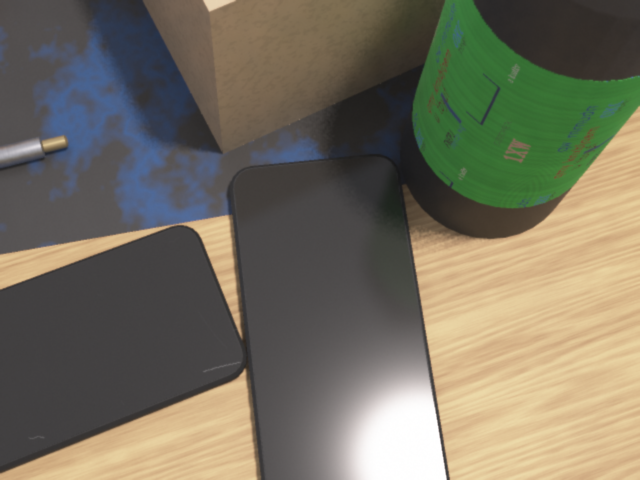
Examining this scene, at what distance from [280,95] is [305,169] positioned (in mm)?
36

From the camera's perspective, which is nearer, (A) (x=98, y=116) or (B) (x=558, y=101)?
(B) (x=558, y=101)

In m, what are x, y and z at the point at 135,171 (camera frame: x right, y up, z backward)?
(-0.080, 0.030, -0.439)

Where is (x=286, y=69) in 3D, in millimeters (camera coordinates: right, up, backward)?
(-13, 67, -397)

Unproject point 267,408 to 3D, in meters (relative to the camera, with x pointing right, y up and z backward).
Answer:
(-0.021, -0.067, -0.402)

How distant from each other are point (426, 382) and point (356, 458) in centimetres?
4.2

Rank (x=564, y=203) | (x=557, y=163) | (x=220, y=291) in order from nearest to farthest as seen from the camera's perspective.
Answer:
(x=557, y=163) < (x=220, y=291) < (x=564, y=203)

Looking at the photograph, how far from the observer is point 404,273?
42.2 cm

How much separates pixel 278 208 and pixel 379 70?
7.7 cm

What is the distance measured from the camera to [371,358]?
411 millimetres

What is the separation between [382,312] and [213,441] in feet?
0.28

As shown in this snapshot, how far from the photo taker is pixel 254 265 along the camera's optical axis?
420 mm

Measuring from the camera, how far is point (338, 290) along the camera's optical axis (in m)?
0.42

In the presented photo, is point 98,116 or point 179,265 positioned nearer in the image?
point 179,265

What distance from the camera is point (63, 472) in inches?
15.70

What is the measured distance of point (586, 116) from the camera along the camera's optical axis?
12.55 inches

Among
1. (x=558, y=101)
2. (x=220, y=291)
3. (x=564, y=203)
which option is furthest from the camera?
(x=564, y=203)

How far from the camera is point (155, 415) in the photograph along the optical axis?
16.04 inches

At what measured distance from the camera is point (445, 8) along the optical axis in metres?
0.34

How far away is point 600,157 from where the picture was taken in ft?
1.49

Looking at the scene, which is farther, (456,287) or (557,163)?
(456,287)

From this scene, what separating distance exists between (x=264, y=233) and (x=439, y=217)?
7.5 centimetres

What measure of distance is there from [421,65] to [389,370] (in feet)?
0.47
